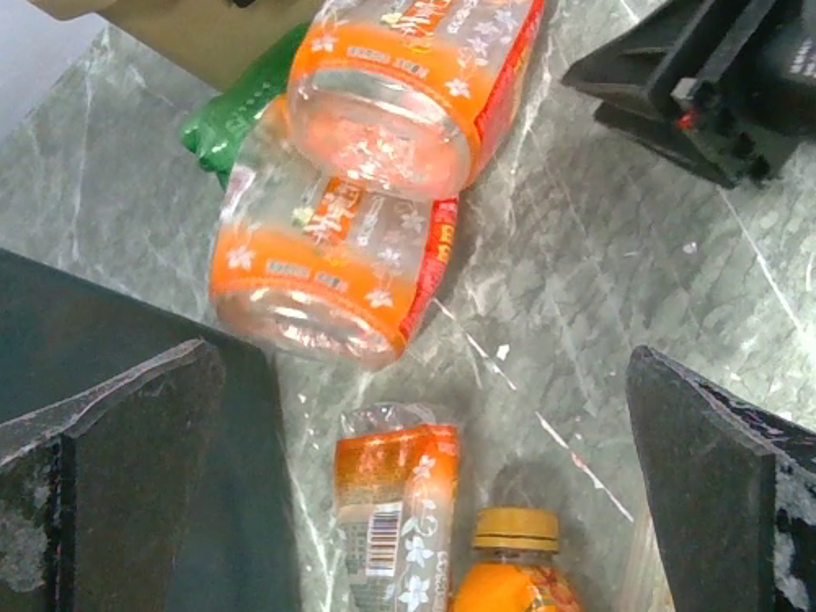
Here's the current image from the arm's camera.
<question>If the image were flipped left-to-right, on which side of the yellow cap at (x=511, y=529) would the green bottle at (x=214, y=131) be, left or right?</question>
<answer>right</answer>
<question>If the green bottle at (x=214, y=131) slides left in the image, does the sideways gap between it and the yellow cap at (x=511, y=529) get smaller?</question>
<answer>no</answer>
